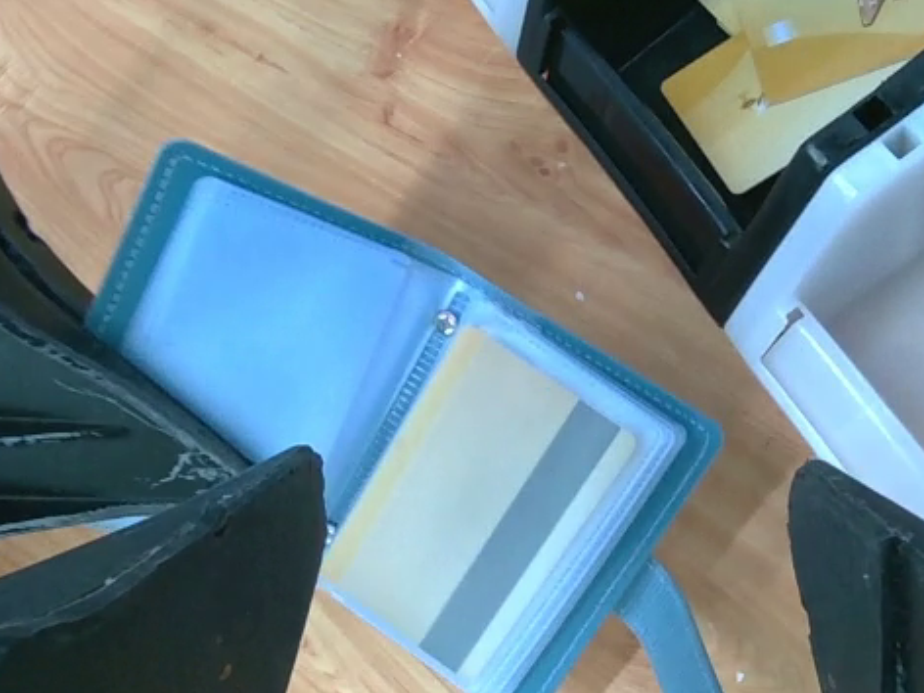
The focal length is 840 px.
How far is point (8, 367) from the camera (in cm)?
18.3
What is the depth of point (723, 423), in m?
0.268
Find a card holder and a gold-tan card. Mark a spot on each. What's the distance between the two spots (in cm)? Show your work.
Card holder: pixel (519, 461), depth ≈ 21.7 cm
Gold-tan card: pixel (842, 10), depth ≈ 26.8 cm
Difference in the image plane ≈ 17.0 cm
Depth difference = 26.8 - 21.7 = 5.1 cm
Straight-line distance = √(difference in the image plane² + depth difference²) = √(17.0² + 5.1²) = 17.7 cm
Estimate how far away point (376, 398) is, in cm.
21.6
